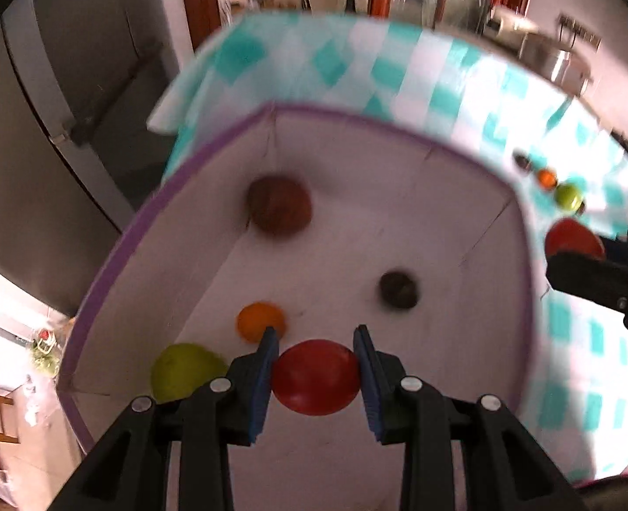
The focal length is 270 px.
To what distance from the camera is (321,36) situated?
0.862ft

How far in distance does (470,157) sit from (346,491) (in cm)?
30.6

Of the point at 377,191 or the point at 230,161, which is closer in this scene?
the point at 230,161

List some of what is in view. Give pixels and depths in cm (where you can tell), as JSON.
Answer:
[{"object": "purple-rimmed white box", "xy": [405, 136], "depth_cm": 21.5}, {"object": "green fruit", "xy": [185, 372], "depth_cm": 16.7}, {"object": "dark cabinet", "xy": [56, 111]}, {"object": "dark red fruit", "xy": [280, 210], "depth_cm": 24.0}, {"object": "small dark fruit", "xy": [398, 289], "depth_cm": 23.0}, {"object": "red tomato", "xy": [316, 377], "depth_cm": 9.1}]

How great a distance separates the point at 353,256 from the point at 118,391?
0.837ft

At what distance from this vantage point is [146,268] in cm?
17.4

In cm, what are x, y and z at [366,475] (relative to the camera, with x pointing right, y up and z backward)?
(4.4, -18.4, -16.8)

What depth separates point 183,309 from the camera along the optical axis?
0.230m

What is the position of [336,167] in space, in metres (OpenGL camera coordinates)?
(0.023, 0.092, -0.272)

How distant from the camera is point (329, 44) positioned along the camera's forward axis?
27.9cm

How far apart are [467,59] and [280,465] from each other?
623mm

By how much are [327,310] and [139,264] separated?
0.545 ft

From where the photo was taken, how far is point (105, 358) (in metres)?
0.142

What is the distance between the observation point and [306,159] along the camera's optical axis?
27.6 cm

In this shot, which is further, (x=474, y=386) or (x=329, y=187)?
(x=329, y=187)

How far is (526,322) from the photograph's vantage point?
12.4cm

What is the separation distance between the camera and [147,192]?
1.540ft
